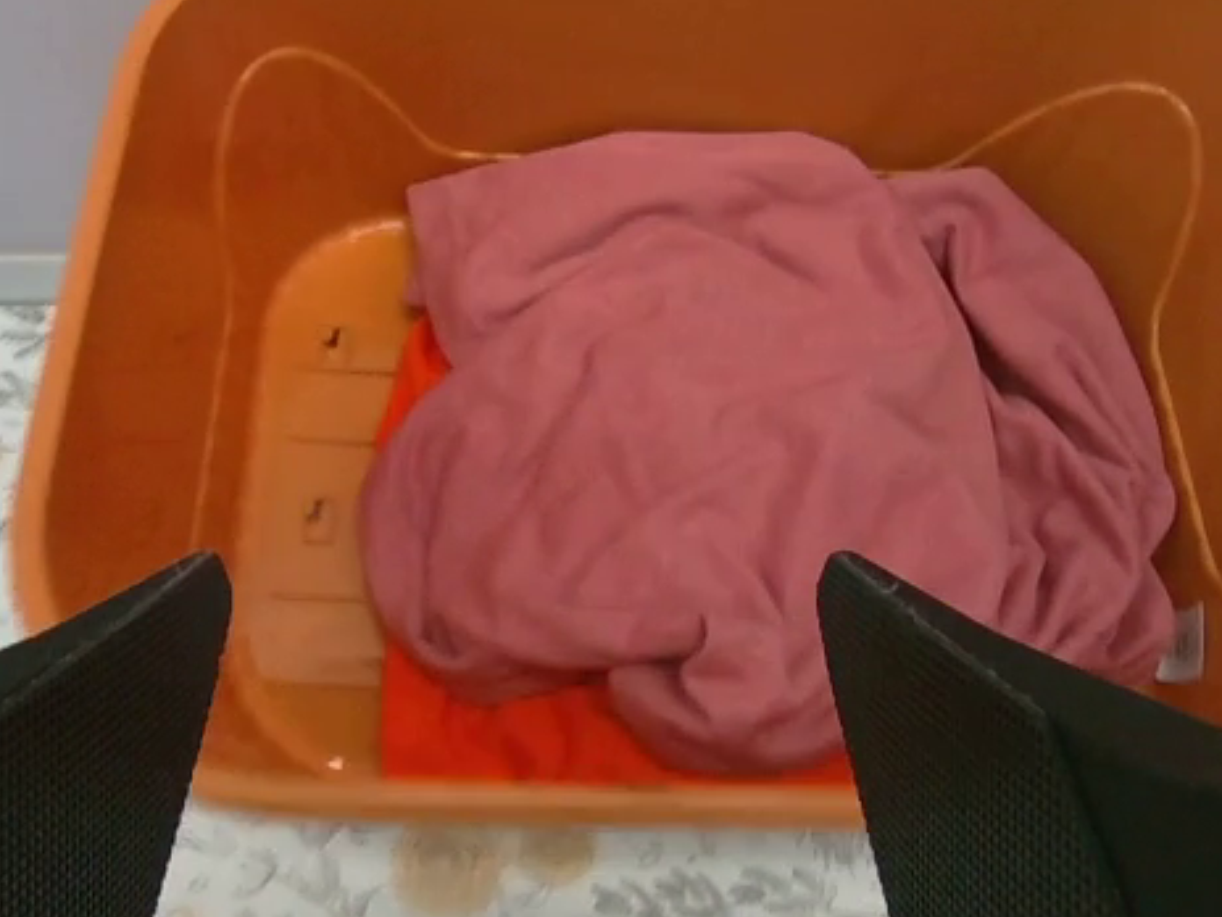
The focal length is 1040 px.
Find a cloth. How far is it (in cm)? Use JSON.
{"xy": [749, 359], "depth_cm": 36.5}
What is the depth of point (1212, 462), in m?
0.366
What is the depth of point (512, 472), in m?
0.363
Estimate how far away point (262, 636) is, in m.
0.382
